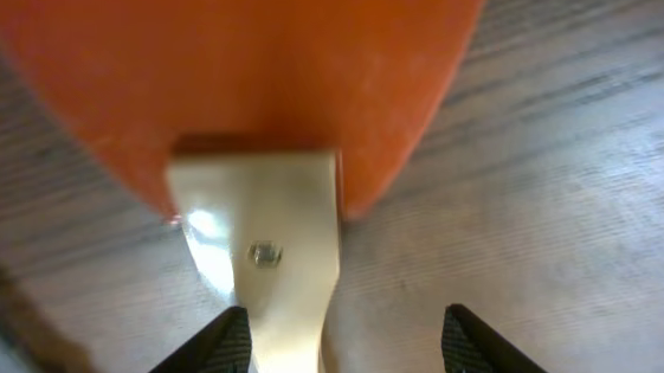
<question>Need to know the nearer one: point <401, 119> or point <192, 330>. Tell me briefly.</question>
<answer>Point <401, 119>, I think.</answer>
<question>Estimate the camera's range to point <384, 188>. Answer in cm. Tell me briefly.</question>
<answer>Around 10.0 centimeters.</answer>
<question>So how far away from us is point <535, 264> in this picture? Answer in cm. Answer in a sentence.</question>
<answer>The camera is 11.2 centimeters from point <535, 264>.</answer>
<question>Tell me whether point <315, 25> is closer to the camera than point <429, 353>.</question>
<answer>yes</answer>
<question>How far does point <606, 96> lie from the point of view of this shot? Answer in cm. Answer in a sentence.</question>
<answer>Point <606, 96> sits about 8.5 centimeters away.</answer>
<question>How far would I have to move to get from point <401, 119> to point <315, 25> in a straight line? Answer in cm. Tell me briefly.</question>
<answer>Around 2.8 centimeters.</answer>
